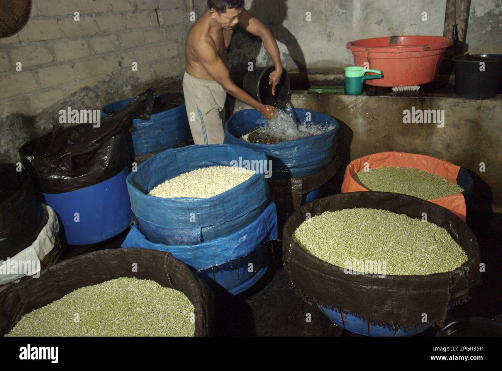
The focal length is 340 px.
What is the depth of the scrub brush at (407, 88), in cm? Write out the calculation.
Opposite edges: (391, 89), (420, 88)
Real size across the view ≈ 26.4 cm
Apparent size = sqrt((420 - 391)^2 + (89 - 88)^2) = 29 px
Distance from the camera = focal length * real size / apparent size = 340 * 26.4 / 29 = 309.5 cm
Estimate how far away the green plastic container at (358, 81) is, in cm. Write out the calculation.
Opposite edges: (344, 76), (382, 76)
Real size across the view ≈ 36.4 cm
Apparent size = 382 - 344 = 38 px
Distance from the camera = focal length * real size / apparent size = 340 * 36.4 / 38 = 325.7 cm
